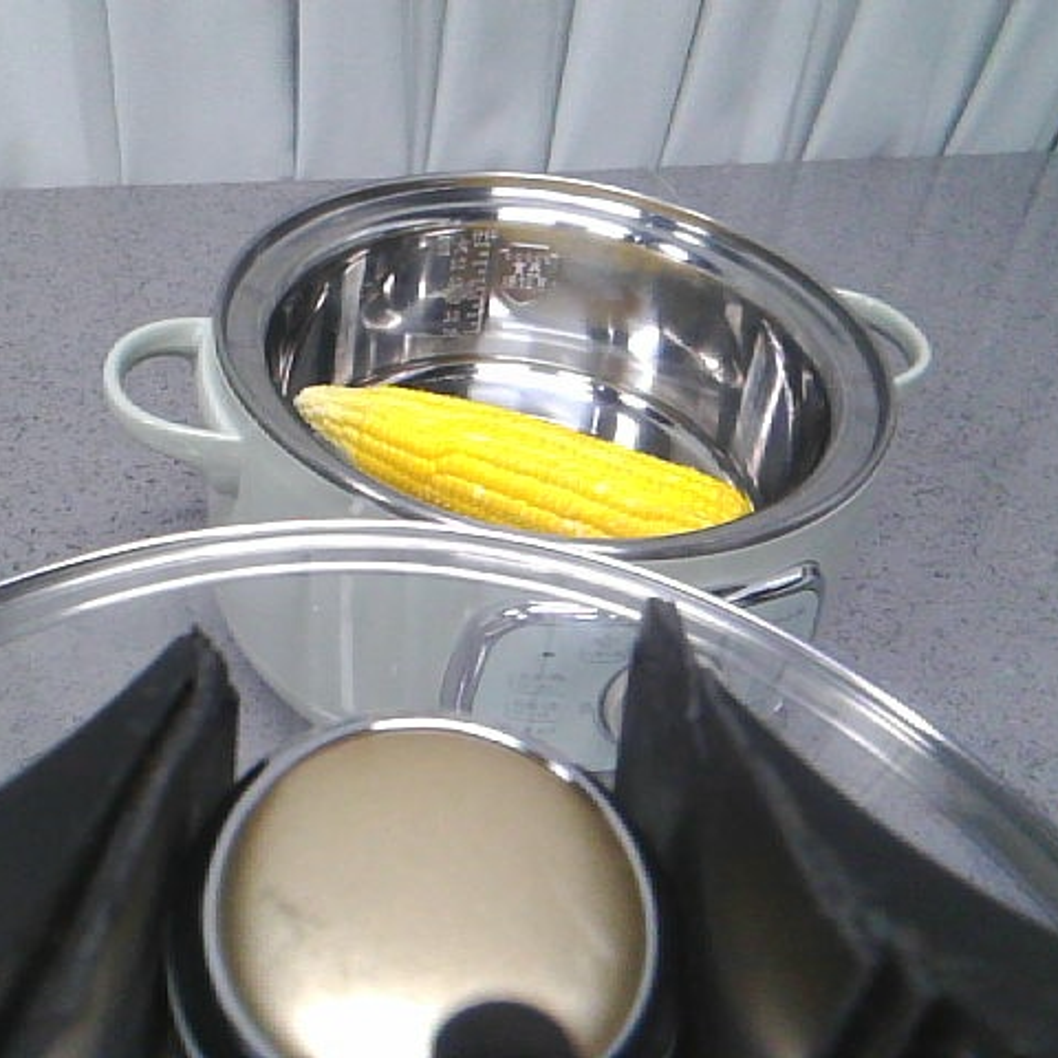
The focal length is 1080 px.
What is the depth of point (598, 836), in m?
0.100
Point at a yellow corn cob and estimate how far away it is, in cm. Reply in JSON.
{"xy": [481, 461], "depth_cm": 39.5}
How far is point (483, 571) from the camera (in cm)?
20.7
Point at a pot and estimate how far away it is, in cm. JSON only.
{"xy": [598, 309], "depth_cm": 47.5}
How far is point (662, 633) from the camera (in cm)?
12.5
